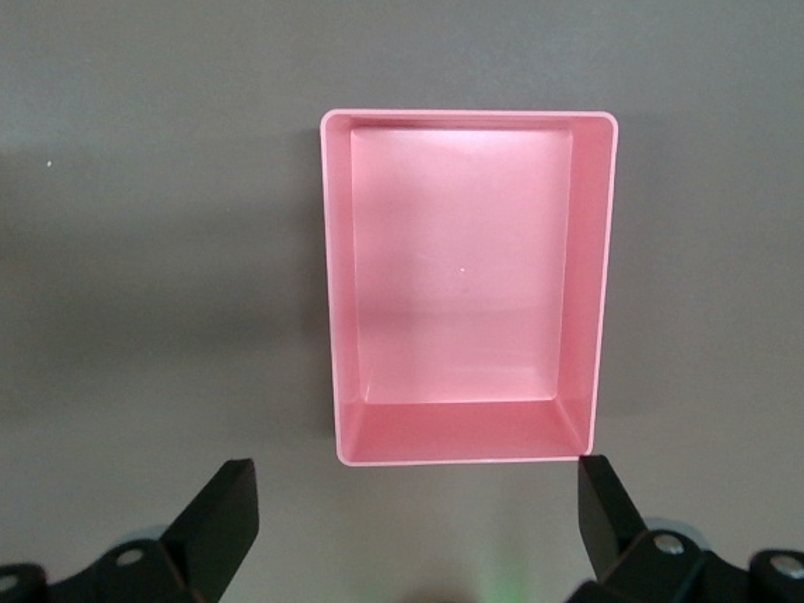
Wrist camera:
How far off are the gripper fingertips from the pink bin at 468,219?
Options: 10.8 centimetres | 78.8 centimetres | 20.9 centimetres | 40.6 centimetres
=> 40.6 centimetres
